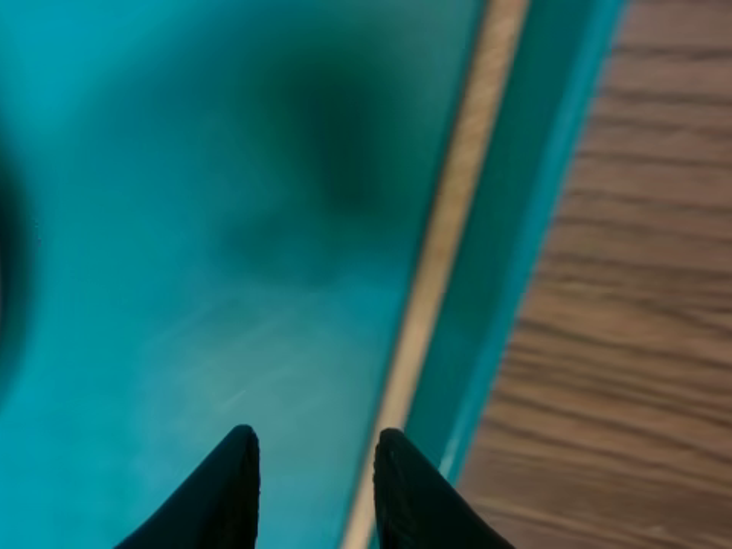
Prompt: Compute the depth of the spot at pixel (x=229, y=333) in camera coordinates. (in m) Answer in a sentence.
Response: The spot at pixel (x=229, y=333) lies at roughly 0.127 meters from the camera.

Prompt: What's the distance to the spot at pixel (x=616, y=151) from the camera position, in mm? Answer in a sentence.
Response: From the viewpoint of this photo, the spot at pixel (x=616, y=151) is 118 millimeters away.

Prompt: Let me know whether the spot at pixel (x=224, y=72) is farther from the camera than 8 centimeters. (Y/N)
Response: Y

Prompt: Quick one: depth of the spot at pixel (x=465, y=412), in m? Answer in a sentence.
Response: From where the picture was taken, the spot at pixel (x=465, y=412) is about 0.140 meters away.

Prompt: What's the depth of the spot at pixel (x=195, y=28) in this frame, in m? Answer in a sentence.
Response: The spot at pixel (x=195, y=28) is at a depth of 0.100 meters.

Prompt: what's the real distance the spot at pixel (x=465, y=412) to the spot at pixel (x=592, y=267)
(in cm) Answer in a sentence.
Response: The vector from the spot at pixel (x=465, y=412) to the spot at pixel (x=592, y=267) has a length of 5.0 centimeters.

